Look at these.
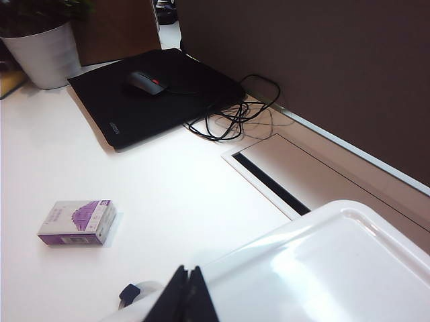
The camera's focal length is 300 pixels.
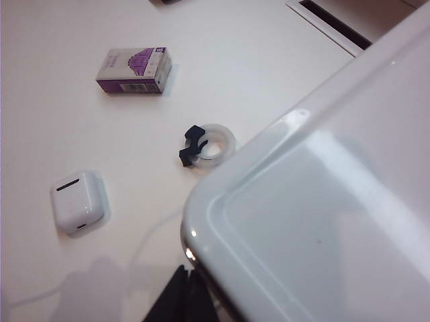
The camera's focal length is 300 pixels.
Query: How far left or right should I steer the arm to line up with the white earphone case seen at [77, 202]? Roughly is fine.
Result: left by 5in
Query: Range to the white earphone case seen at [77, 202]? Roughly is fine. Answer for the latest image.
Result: 11in
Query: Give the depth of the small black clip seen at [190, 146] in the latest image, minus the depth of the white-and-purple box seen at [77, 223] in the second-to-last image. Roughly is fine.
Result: -3in
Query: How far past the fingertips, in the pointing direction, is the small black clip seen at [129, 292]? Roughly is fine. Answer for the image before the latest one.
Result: 5in
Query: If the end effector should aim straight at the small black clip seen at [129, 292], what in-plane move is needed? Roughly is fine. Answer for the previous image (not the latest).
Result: left by 3in; down by 7in
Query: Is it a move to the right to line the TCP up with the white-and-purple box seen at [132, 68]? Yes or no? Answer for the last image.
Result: no
